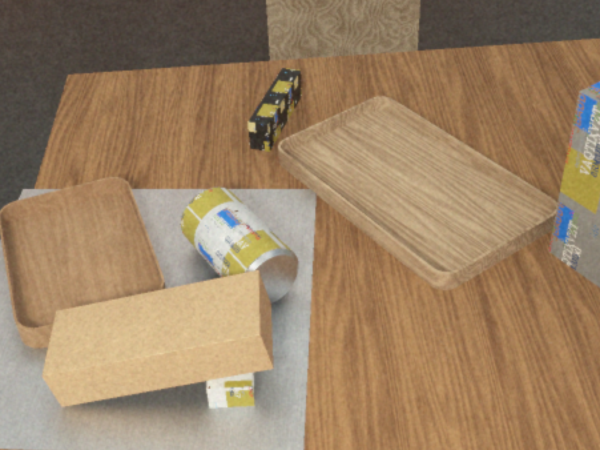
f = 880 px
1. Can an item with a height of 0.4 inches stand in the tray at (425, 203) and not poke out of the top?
yes
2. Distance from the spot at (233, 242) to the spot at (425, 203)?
9.3 inches
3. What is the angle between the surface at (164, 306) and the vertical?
79 deg
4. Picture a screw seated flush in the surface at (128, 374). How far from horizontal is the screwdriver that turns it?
0 deg
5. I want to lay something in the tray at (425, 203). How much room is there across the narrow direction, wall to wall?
6.3 inches
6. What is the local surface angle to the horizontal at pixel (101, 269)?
0 deg
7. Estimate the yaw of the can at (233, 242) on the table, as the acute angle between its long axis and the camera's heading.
33 deg
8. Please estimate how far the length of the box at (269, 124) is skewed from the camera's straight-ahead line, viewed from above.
20 deg
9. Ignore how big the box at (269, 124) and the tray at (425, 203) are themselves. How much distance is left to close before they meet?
0.6 inches
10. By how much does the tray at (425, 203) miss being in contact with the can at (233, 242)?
3.8 inches
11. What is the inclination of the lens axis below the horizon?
41 deg
